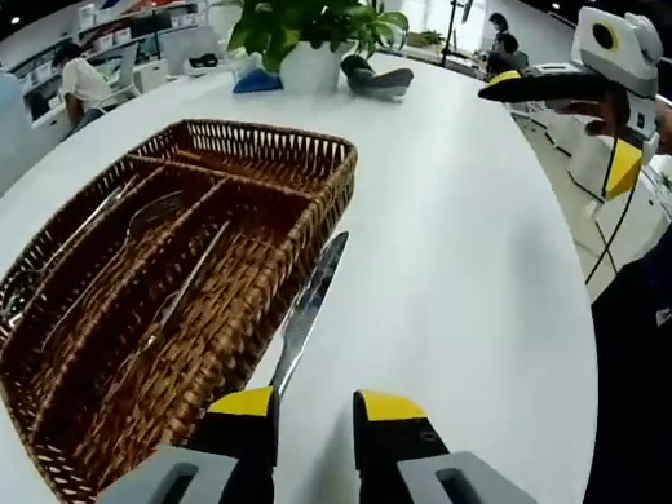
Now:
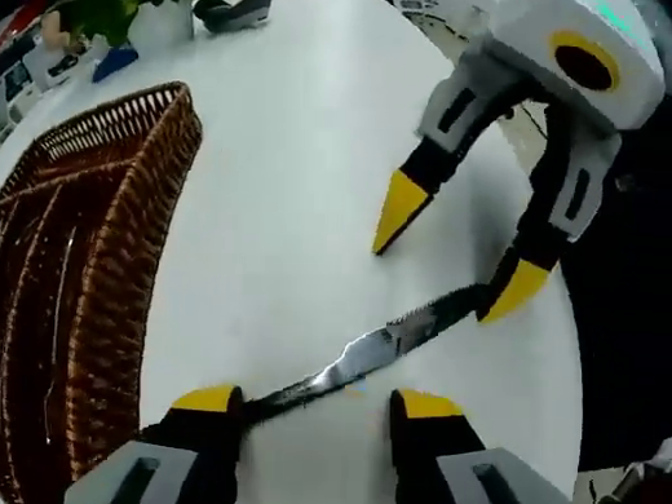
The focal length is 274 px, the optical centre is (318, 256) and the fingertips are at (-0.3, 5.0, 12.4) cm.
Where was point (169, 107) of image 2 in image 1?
[343, 163]
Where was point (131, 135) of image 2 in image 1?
[285, 165]
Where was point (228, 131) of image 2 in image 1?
[373, 200]
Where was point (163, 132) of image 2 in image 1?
[338, 183]
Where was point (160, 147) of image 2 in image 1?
[333, 195]
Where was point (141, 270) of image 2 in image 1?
[291, 288]
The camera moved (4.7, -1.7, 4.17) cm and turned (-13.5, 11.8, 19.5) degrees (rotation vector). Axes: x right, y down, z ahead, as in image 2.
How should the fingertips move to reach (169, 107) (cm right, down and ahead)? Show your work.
In image 1: (343, 163)
Lens distortion: too large to triangulate
Estimated depth ≈ 14.6 cm
Right of the camera ≈ -10.2 cm
Down from the camera ≈ -10.1 cm
Offset = (right, down, depth) - fingertips = (-10.2, -10.1, 14.6) - (-0.3, 5.0, 12.4) = (-9.9, -15.1, 2.2) cm
Between the fingers? no
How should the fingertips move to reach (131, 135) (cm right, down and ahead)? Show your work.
In image 1: (285, 165)
Lens distortion: too large to triangulate
Estimated depth ≈ 19.9 cm
Right of the camera ≈ -18.2 cm
Down from the camera ≈ -11.7 cm
Offset = (right, down, depth) - fingertips = (-18.2, -11.7, 19.9) - (-0.3, 5.0, 12.4) = (-17.9, -16.7, 7.5) cm
Between the fingers? no
